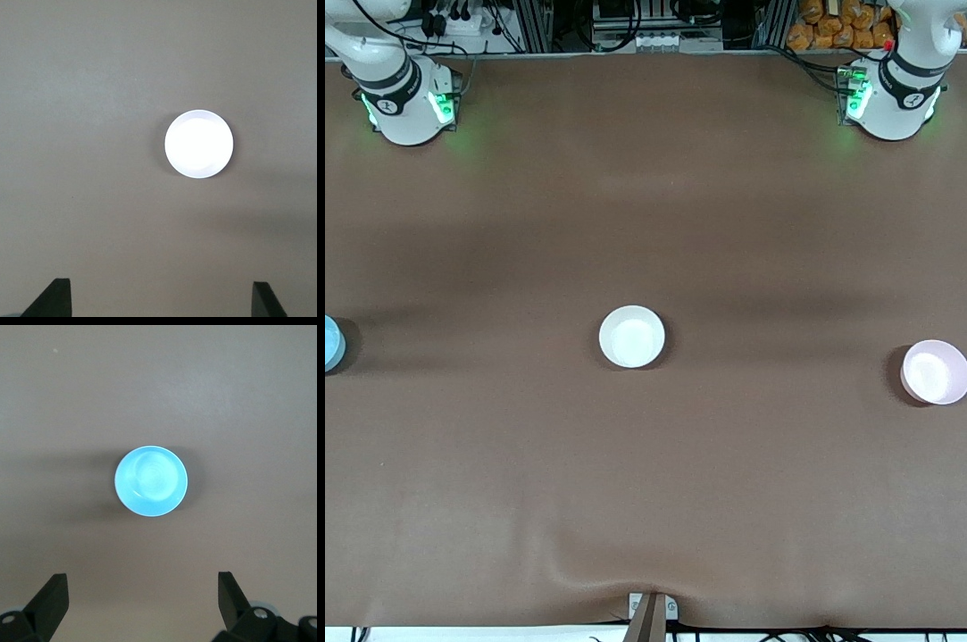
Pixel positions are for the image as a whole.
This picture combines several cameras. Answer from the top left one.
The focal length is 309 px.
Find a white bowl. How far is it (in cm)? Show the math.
Pixel: (198, 143)
Opposite edges: (164, 143), (233, 143)
Size in the image = 233 - 164 = 69 px
Physical size ≈ 12.4 cm
Depth = focal length * physical size / size in the image = 309 * 12.4 / 69 = 55.5 cm
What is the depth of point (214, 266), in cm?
61.9
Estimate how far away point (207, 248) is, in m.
0.614
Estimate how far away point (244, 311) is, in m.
0.631
